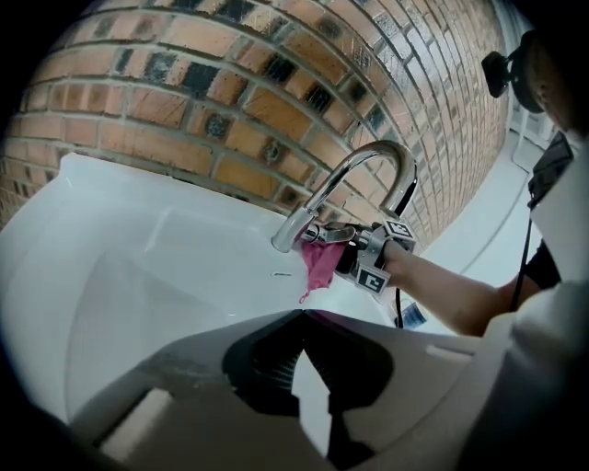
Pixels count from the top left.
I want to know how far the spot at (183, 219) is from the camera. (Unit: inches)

7.9 inches or so.

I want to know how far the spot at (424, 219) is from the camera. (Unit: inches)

22.3 inches or so.

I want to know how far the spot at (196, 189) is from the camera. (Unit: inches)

8.4 inches or so.

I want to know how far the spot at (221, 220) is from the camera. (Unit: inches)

9.6 inches or so.

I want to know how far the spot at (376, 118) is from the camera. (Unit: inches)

8.2 inches or so.

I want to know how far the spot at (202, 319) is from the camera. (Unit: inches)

8.1 inches or so.

